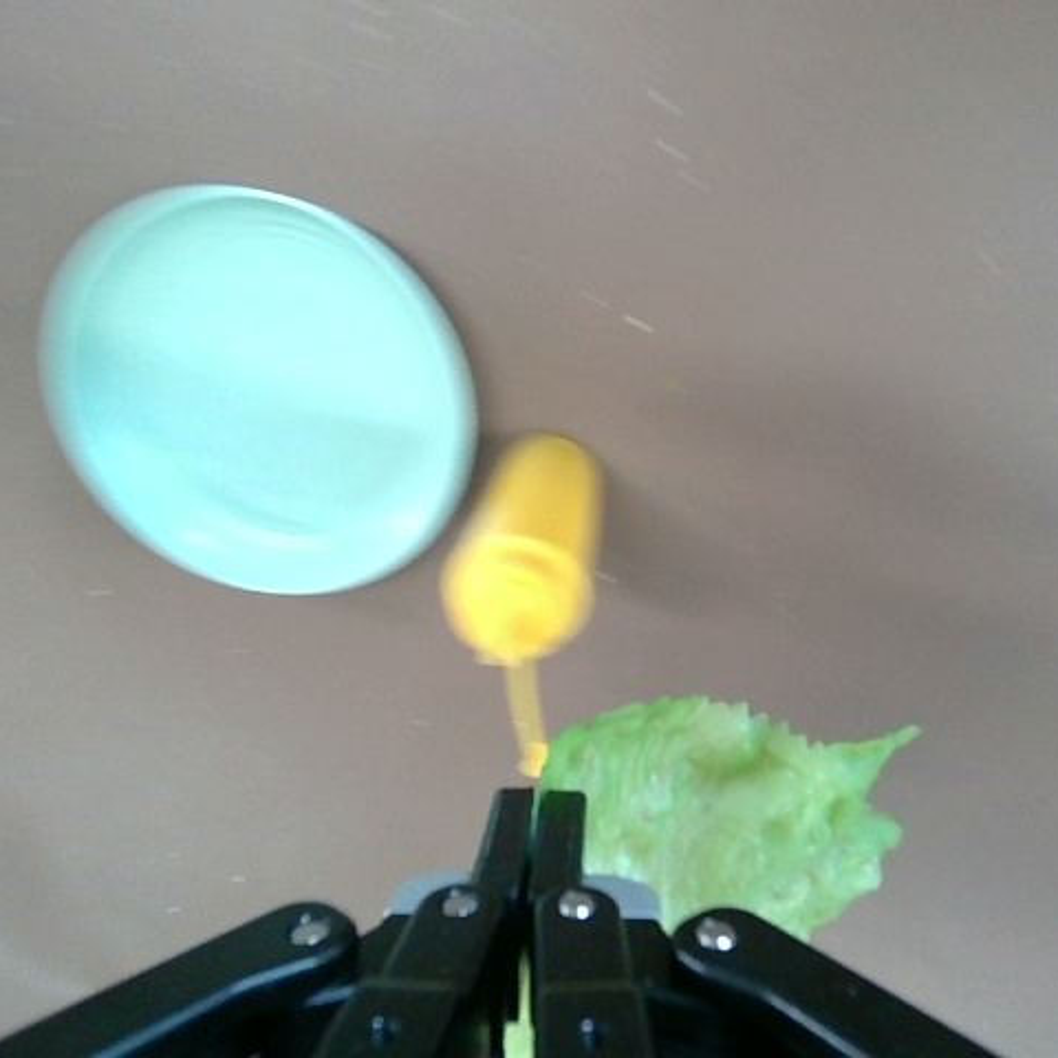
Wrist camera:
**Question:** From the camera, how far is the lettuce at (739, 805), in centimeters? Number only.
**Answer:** 16.9

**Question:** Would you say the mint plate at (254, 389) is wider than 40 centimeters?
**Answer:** no

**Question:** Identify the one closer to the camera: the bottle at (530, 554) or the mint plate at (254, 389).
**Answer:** bottle

